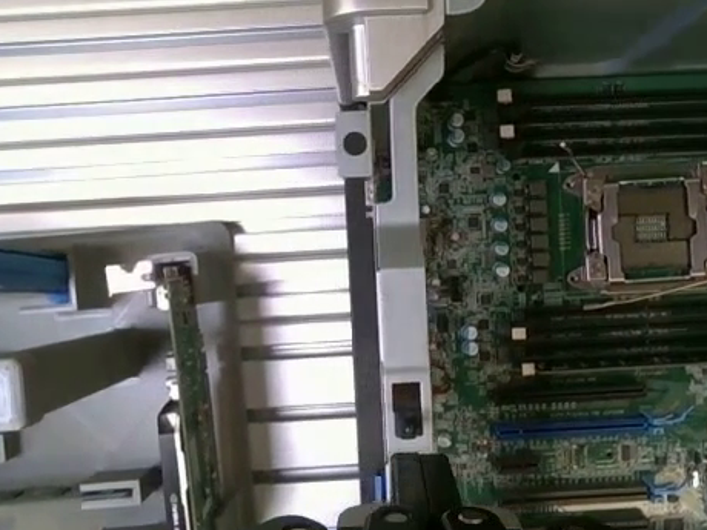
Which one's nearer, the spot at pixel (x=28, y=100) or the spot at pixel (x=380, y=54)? The spot at pixel (x=380, y=54)
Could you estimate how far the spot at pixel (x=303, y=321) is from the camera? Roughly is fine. 15in
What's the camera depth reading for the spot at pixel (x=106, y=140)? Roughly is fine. 15in
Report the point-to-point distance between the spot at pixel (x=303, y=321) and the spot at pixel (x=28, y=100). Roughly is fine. 9in
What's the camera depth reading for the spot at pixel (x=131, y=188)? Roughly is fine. 15in
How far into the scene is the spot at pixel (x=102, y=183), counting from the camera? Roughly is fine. 15in
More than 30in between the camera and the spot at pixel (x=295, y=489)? No
